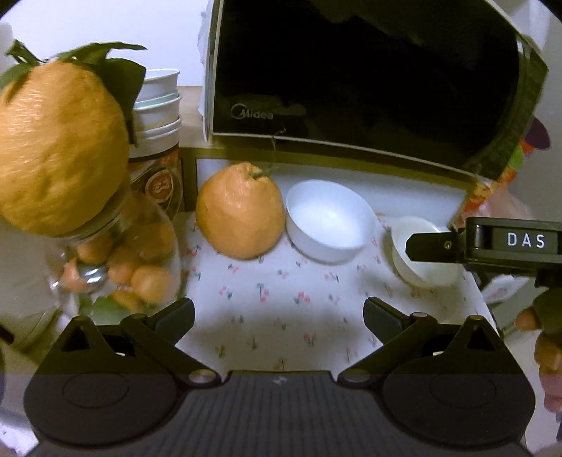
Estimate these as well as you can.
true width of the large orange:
90 millimeters
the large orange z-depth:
235 millimeters
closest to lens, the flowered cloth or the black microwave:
The black microwave
